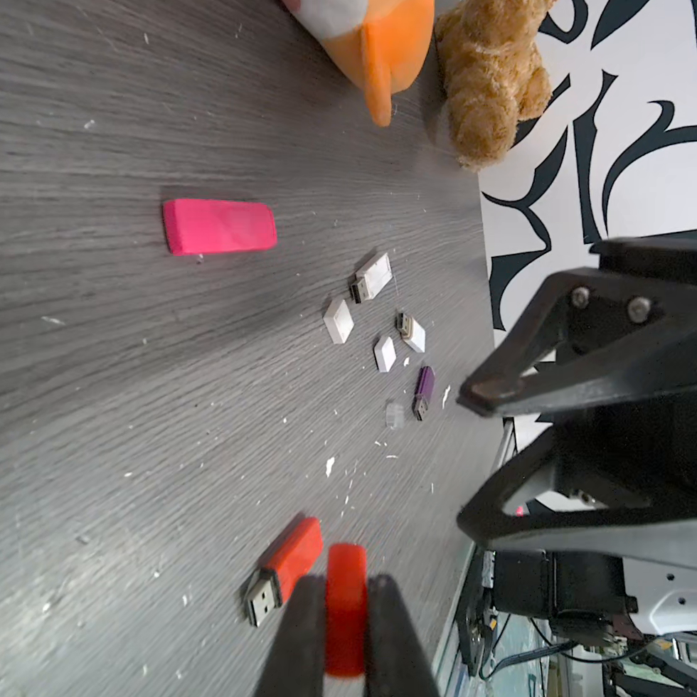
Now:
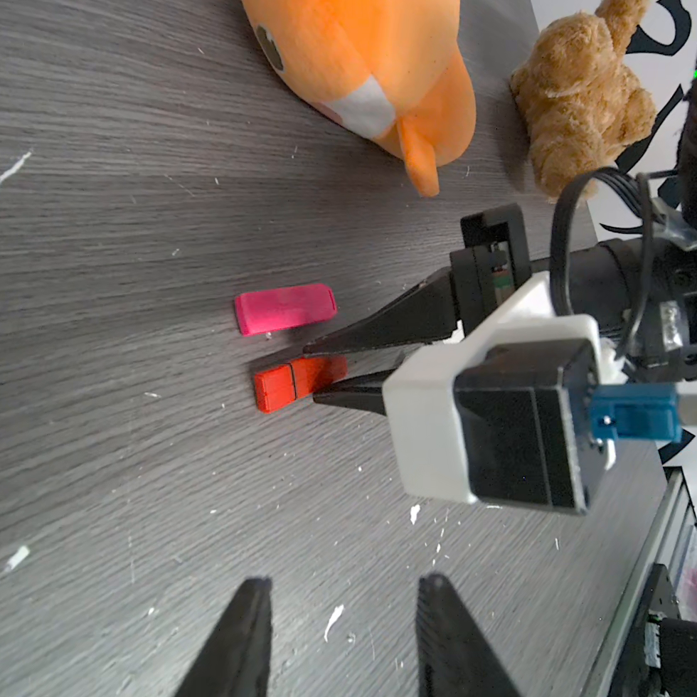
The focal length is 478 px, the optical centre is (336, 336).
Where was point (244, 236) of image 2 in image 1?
[177, 124]
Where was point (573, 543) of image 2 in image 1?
[443, 487]
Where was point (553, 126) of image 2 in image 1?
[476, 83]
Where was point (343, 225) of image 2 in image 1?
[283, 138]
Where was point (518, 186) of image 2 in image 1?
[431, 138]
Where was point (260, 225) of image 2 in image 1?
[197, 115]
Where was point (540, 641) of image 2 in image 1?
[414, 577]
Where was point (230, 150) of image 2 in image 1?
[165, 1]
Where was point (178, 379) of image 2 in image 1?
[88, 302]
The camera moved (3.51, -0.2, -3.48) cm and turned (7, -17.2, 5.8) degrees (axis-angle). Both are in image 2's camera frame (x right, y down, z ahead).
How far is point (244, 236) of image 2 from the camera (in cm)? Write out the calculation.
Match in image 1: (177, 124)
Lens distortion: small, but non-square pixels can throw off triangulation
Estimated depth ~ 22.7 cm
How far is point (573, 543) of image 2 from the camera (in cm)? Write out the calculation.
Match in image 1: (443, 487)
Lens distortion: small, but non-square pixels can throw off triangulation
Estimated depth ~ 40.5 cm
